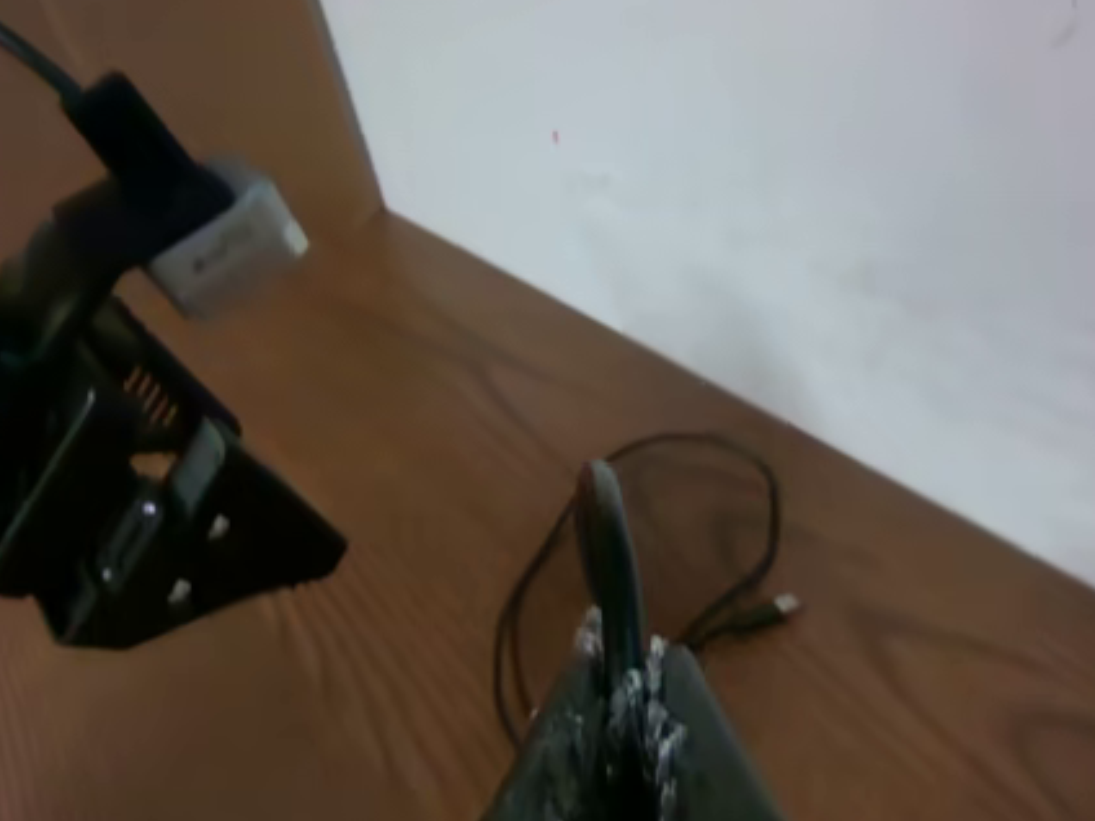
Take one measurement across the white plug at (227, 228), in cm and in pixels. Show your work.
True size ≈ 4.3 cm
Opposite edges: (151, 278), (279, 195)
Size in the image = sqrt((279 - 151)^2 + (278 - 195)^2) = 153 px
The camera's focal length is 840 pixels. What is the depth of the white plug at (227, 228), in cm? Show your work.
Distance from the camera = focal length * true size / size in the image = 840 * 4.3 / 153 = 23.6 cm
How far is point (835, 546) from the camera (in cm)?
52.9
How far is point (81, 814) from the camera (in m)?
0.459
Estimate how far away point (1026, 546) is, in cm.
50.2
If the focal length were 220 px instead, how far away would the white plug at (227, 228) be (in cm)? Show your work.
Distance from the camera = focal length * true size / size in the image = 220 * 4.3 / 153 = 6.2 cm
